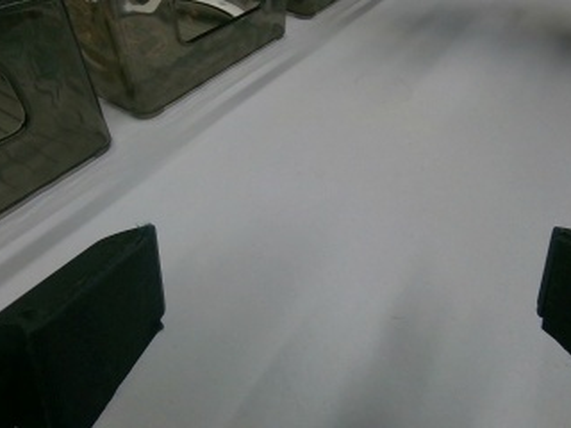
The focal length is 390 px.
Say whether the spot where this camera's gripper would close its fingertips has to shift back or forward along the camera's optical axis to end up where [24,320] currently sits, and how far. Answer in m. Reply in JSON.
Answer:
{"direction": "back", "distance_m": 0.054}

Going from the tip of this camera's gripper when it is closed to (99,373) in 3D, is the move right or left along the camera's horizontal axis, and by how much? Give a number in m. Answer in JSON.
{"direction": "left", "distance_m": 0.051}

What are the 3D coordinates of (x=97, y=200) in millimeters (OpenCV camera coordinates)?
(-88, -6, 189)

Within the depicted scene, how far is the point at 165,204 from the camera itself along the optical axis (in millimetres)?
189

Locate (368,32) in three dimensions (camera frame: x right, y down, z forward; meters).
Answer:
(0.071, -0.155, 0.326)

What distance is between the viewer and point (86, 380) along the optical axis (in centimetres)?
6.7

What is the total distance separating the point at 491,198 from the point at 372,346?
0.368ft

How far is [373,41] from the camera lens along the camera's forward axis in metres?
0.32

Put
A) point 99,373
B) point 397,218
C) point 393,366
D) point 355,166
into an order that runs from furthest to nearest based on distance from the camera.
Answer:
point 355,166
point 397,218
point 393,366
point 99,373

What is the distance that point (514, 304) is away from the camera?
15.9 cm

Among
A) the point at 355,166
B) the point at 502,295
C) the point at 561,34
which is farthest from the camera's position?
the point at 561,34

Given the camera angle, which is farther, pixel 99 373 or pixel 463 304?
pixel 463 304

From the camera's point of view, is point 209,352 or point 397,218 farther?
point 397,218

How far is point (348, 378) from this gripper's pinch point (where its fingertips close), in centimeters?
5.8

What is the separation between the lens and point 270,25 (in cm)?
28.7

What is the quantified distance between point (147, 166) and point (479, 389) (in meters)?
0.18

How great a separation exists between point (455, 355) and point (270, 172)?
0.12 meters

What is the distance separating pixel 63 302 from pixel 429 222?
16.4 cm

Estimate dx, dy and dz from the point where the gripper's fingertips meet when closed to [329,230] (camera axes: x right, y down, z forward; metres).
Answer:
(0.002, 0.000, 0.069)

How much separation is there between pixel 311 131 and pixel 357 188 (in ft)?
0.17

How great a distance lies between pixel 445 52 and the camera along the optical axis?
310 mm

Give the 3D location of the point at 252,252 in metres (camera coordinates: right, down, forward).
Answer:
(-0.014, 0.017, 0.172)

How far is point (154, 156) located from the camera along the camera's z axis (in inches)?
8.31

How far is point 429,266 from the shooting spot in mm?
171

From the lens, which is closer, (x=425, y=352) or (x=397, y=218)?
(x=425, y=352)

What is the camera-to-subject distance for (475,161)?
220mm

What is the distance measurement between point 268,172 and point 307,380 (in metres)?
0.11
